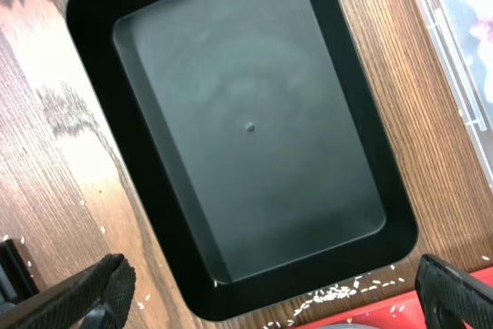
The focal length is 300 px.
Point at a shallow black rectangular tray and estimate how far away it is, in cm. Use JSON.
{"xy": [229, 80], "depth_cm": 25.3}
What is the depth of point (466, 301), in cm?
7.1
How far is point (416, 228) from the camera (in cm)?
21.6
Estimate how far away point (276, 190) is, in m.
0.26
